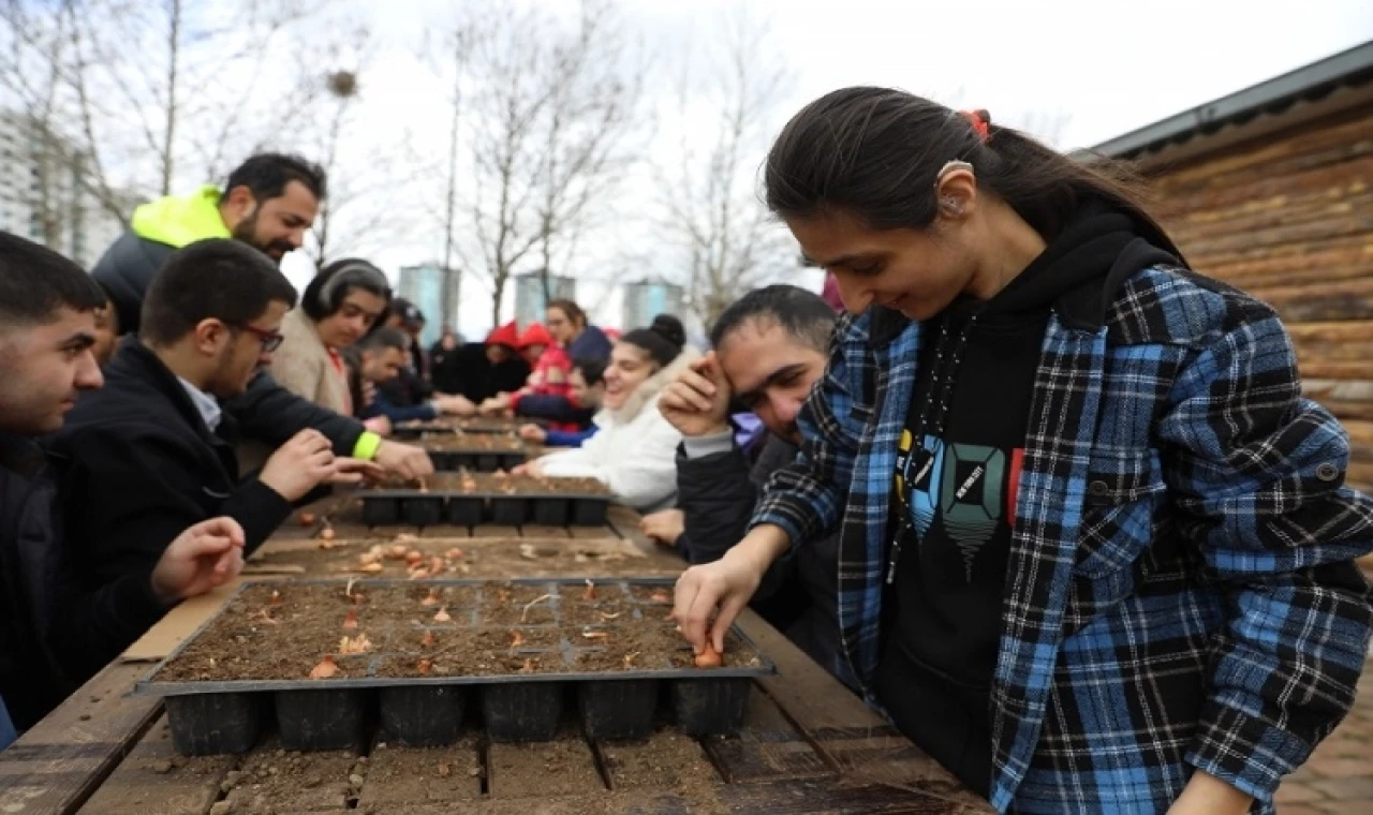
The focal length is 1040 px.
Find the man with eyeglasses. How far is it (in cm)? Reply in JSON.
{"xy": [181, 424], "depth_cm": 147.9}
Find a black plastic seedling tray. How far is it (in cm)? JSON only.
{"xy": [464, 695], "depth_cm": 93.0}
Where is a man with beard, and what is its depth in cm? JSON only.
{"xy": [735, 475], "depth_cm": 151.5}
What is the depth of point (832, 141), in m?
0.851
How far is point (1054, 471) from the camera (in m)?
0.823
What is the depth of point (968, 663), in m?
0.902
